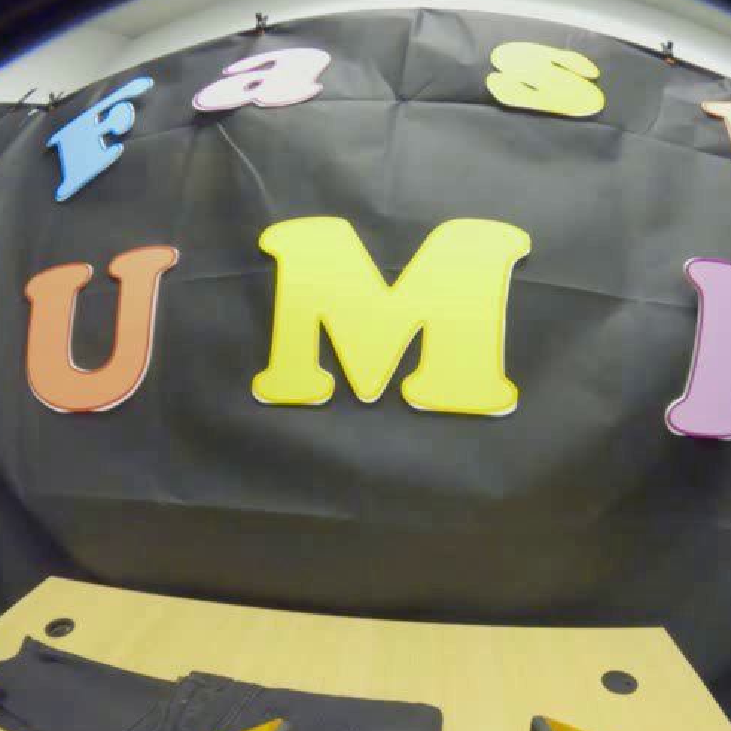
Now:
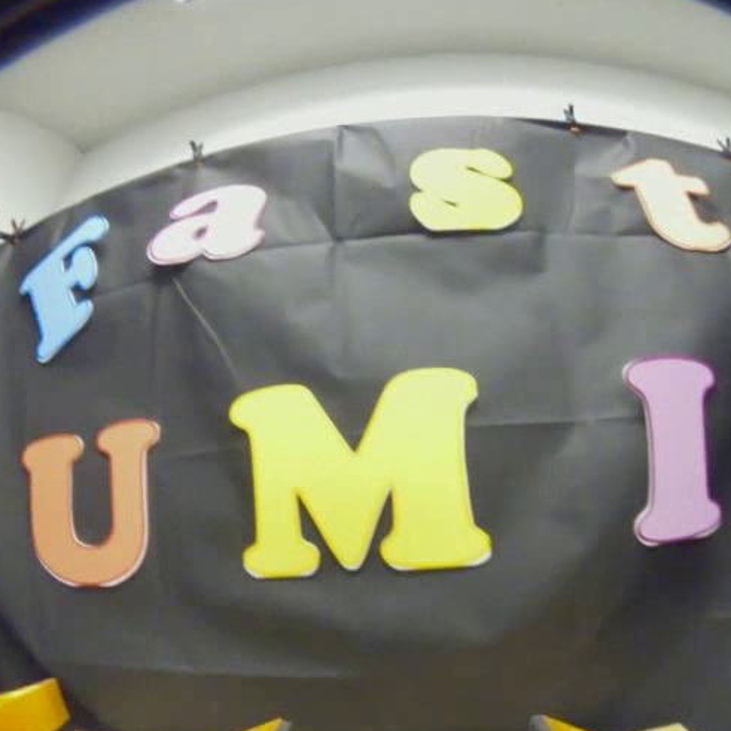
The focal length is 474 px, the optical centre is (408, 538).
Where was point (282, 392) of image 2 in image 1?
[319, 222]
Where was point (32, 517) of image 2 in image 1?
[28, 344]
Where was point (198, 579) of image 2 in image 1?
[199, 403]
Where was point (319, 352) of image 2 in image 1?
[366, 189]
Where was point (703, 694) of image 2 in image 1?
[691, 601]
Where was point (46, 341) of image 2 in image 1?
[67, 182]
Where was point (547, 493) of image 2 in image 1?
[584, 359]
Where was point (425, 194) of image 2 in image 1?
[503, 75]
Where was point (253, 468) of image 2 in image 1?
[277, 292]
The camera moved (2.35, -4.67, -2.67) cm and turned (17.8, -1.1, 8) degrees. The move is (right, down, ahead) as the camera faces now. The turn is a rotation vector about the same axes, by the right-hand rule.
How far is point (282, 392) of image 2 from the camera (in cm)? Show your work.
Match in image 1: (319, 222)
Lens distortion: too large to triangulate
Estimated depth ≈ 67.6 cm
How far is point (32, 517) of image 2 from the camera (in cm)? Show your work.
Match in image 1: (28, 344)
Lens distortion: too large to triangulate
Estimated depth ≈ 70.3 cm
